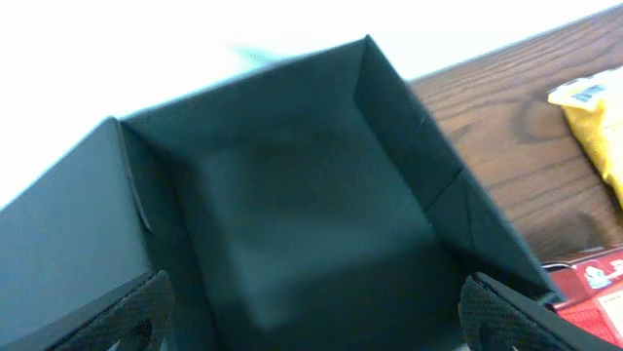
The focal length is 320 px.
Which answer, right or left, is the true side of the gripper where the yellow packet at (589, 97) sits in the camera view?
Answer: Right.
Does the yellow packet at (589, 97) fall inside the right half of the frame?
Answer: Yes.
